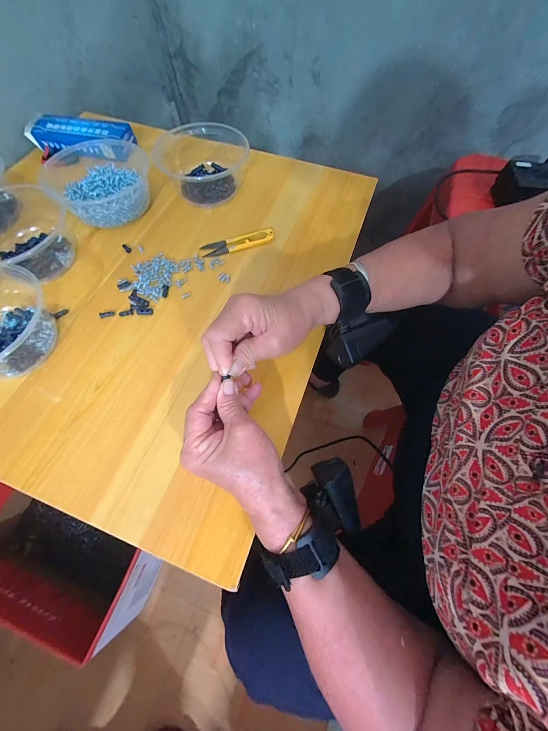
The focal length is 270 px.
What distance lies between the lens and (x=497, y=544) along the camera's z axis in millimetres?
159

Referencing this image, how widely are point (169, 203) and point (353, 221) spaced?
0.291 meters

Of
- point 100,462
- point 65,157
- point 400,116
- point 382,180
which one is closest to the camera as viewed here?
point 100,462

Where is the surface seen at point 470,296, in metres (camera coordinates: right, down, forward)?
(0.214, -0.075, 0.294)

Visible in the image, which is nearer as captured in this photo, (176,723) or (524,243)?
(524,243)

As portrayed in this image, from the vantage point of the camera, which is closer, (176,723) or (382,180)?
(176,723)

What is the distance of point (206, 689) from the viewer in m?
0.560

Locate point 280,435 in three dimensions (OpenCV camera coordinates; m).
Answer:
(0.007, 0.074, 0.285)

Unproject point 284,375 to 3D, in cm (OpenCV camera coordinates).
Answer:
(1.2, 1.2, 30.8)

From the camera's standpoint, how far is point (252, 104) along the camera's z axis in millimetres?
716

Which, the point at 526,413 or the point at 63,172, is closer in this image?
the point at 526,413

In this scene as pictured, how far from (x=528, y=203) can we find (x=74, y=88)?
30.56 inches

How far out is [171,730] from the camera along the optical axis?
0.532m

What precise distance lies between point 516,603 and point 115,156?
2.331ft

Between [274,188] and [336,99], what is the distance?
1.414 ft

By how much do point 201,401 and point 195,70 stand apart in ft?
2.988

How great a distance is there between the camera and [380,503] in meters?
0.476

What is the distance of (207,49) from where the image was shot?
2.127 feet

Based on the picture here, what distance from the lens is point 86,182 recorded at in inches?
16.02

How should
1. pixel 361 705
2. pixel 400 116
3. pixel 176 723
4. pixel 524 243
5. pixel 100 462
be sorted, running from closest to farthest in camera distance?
pixel 361 705, pixel 524 243, pixel 100 462, pixel 176 723, pixel 400 116

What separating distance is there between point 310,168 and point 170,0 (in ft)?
1.795

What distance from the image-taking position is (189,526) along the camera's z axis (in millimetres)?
245

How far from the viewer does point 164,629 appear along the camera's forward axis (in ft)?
1.990
